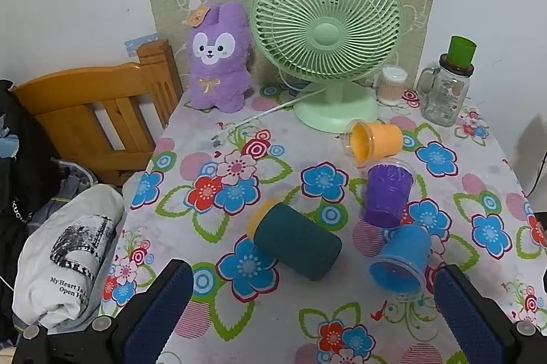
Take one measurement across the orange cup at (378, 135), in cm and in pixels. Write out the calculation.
Actual size: about 10.5 cm
Edge pixels: (344, 150), (398, 127)
Size in the image = sqrt((398 - 344)^2 + (150 - 127)^2) = 59 px
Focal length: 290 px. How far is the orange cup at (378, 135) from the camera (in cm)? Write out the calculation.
Depth = focal length * actual size / size in the image = 290 * 10.5 / 59 = 51.6 cm
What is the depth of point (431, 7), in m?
0.510
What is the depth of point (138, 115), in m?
0.669
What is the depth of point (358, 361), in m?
0.290
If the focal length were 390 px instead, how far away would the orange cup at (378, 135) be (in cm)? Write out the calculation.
Depth = focal length * actual size / size in the image = 390 * 10.5 / 59 = 69.4 cm
